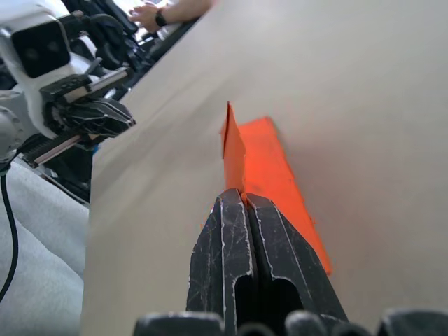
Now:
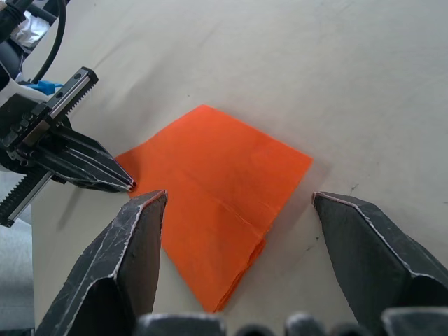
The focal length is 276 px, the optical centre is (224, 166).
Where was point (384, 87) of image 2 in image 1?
out of view
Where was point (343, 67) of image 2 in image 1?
[419, 171]
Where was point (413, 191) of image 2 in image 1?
out of view
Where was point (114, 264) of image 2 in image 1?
on the gripper
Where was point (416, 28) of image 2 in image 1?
out of view
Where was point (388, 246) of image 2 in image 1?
on the gripper
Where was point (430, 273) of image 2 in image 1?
on the gripper
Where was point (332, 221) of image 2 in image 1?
on the gripper
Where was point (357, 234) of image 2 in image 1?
on the gripper
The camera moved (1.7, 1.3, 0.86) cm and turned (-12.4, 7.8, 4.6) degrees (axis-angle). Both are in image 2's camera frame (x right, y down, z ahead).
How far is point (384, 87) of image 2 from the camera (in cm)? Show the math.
In image 1: out of view, so can't triangulate
Depth ≈ 11.1 cm
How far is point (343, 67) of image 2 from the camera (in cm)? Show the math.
In image 1: (419, 171)
Lens distortion: small
Corrected for the turn = (419, 171) rotated by (12.4, -7.8, -4.6) degrees = (369, 99)
Parallax in y = 99 − 67 = 32 px
Pixels from centre = 99 − 166 = -67 px
Depth = (focal length × move down − pixels from centre × move ahead) ÷ parallax = (276 × 1.3 − (-67) × 0.86) ÷ 32 = (358.8 − (-57.62)) ÷ 32 = 416.42 ÷ 32 = 13.0 cm
